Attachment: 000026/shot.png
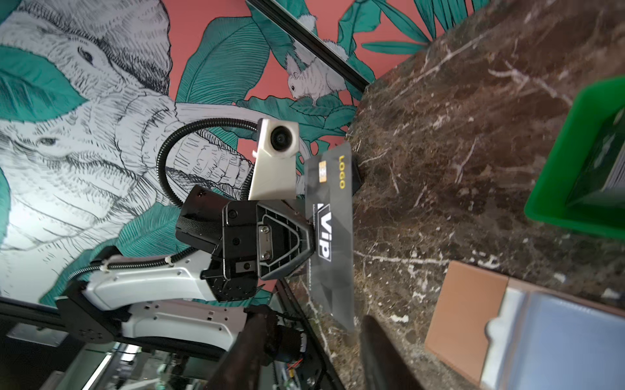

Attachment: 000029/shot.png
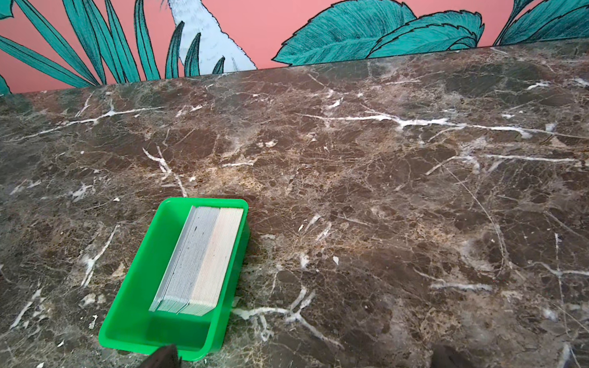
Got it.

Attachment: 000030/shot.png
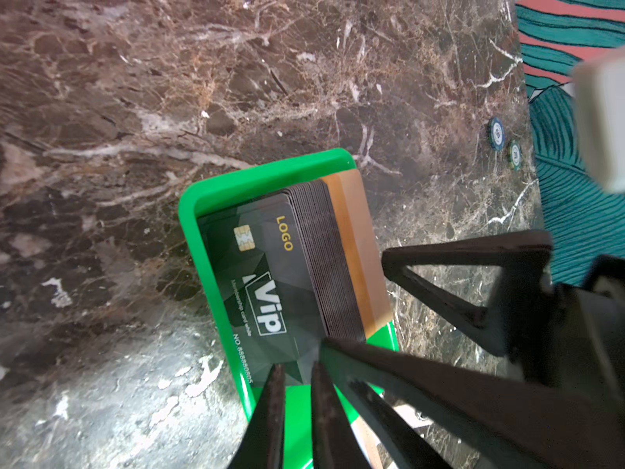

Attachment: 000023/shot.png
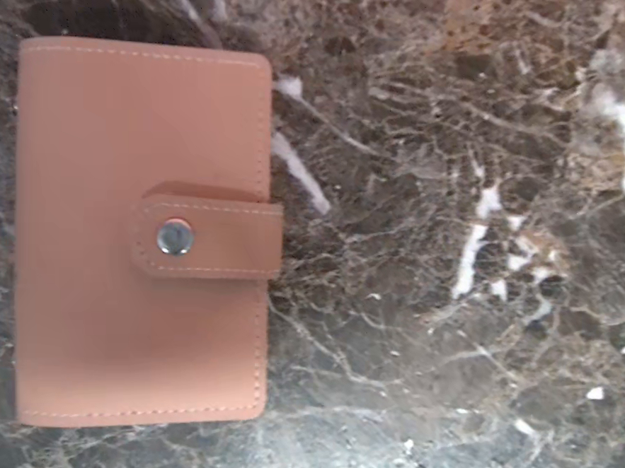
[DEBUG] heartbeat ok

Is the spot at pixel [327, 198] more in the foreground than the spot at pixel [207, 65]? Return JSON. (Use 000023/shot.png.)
{"result": false}
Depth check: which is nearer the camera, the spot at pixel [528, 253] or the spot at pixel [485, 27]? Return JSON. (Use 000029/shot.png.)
{"result": "spot at pixel [528, 253]"}
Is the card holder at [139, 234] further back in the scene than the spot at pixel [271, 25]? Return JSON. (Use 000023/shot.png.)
{"result": false}
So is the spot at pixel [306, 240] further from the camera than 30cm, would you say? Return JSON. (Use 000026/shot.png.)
{"result": false}
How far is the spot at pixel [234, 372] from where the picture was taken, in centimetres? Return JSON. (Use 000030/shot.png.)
{"result_cm": 10.6}
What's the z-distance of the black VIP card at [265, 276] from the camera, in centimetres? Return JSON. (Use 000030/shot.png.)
{"result_cm": 12.6}
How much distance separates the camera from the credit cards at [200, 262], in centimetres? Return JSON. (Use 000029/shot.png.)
{"result_cm": 22.2}
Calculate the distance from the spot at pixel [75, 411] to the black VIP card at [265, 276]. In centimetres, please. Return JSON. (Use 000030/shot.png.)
{"result_cm": 9.4}
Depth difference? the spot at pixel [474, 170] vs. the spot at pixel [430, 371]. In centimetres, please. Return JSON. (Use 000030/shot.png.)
{"result_cm": 23.7}
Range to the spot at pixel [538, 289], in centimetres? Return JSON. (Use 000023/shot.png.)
{"result_cm": 17.0}
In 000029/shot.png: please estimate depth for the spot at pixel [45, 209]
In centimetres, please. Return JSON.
{"result_cm": 36.1}
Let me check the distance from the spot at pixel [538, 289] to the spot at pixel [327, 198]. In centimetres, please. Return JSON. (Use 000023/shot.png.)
{"result_cm": 8.2}
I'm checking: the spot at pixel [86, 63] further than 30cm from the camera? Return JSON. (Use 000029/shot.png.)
{"result": true}
